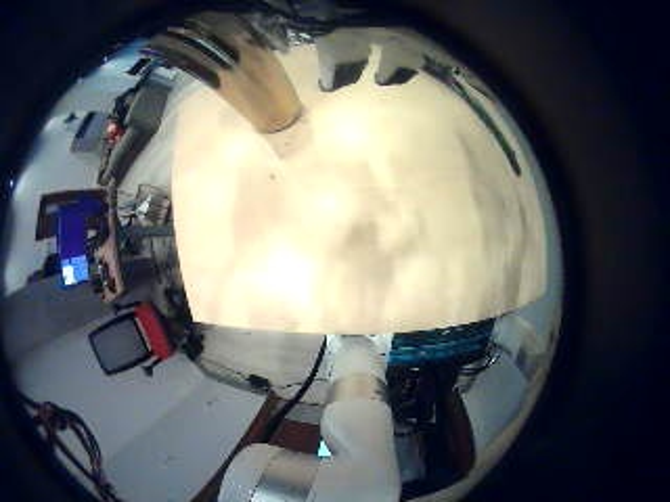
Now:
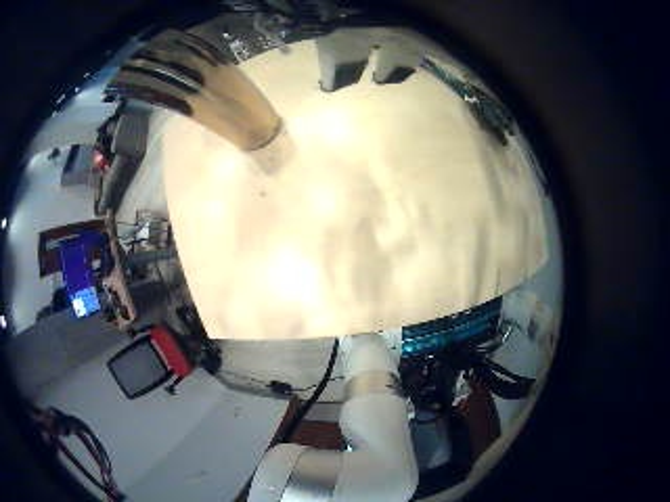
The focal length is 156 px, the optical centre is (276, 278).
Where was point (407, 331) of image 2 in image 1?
[397, 339]
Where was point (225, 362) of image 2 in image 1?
[206, 350]
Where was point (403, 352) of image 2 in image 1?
[389, 361]
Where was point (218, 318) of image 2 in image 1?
[210, 303]
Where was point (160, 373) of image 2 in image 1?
[140, 352]
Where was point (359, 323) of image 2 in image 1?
[352, 323]
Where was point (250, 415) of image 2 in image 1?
[225, 406]
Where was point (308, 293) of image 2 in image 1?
[304, 286]
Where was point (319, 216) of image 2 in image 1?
[327, 208]
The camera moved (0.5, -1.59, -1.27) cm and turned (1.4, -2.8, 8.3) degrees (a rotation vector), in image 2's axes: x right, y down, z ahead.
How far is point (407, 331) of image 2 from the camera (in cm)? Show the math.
In image 1: (397, 339)
Lens distortion: too large to triangulate
Estimated depth: about 26.8 cm
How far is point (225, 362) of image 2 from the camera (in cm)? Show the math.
In image 1: (206, 350)
Lens distortion: too large to triangulate
Estimated depth: about 157.5 cm
